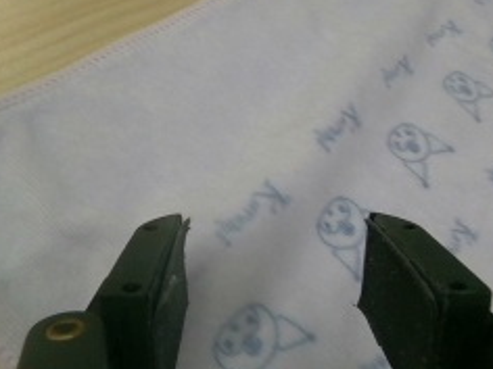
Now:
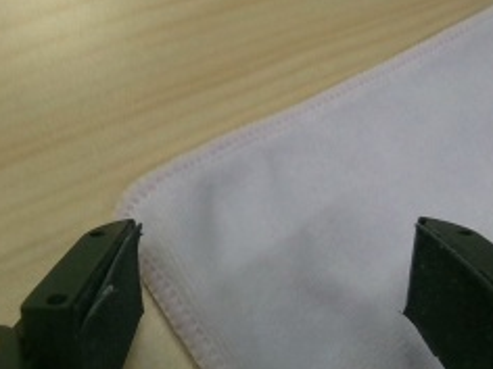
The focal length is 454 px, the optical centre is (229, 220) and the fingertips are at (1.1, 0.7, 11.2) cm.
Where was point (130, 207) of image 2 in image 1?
out of view
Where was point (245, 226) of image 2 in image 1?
out of view
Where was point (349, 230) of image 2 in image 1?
[109, 176]
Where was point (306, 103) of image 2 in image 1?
[69, 67]
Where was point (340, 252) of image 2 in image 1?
[97, 197]
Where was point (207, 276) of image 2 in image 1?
out of view
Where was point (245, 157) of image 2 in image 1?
[0, 122]
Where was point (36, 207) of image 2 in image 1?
out of view
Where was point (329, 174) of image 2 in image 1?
[90, 128]
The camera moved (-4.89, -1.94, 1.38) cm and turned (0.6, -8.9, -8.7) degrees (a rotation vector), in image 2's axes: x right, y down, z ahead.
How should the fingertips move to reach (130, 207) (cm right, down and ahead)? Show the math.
Match in image 1: out of view, so can't triangulate
Depth by eye ~ 12.4 cm
Right of the camera = (x - centre x) * depth / focal length = (130 - 229) * 12.4 / 454 = -2.7 cm
Down from the camera = (y - centre y) * depth / focal length = (207 - 220) * 12.4 / 454 = -0.4 cm
Offset = (right, down, depth) - fingertips = (-2.7, -0.4, 12.4) - (1.1, 0.7, 11.2) = (-3.8, -1.1, 1.2) cm
Between the fingers? maybe
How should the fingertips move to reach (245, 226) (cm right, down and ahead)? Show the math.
Match in image 1: out of view, so can't triangulate
Depth by eye ~ 12.8 cm
Right of the camera = (x - centre x) * depth / focal length = (245 - 229) * 12.8 / 454 = 0.5 cm
Down from the camera = (y - centre y) * depth / focal length = (226 - 220) * 12.8 / 454 = 0.2 cm
Offset = (right, down, depth) - fingertips = (0.5, 0.2, 12.8) - (1.1, 0.7, 11.2) = (-0.6, -0.5, 1.6) cm
Between the fingers? no
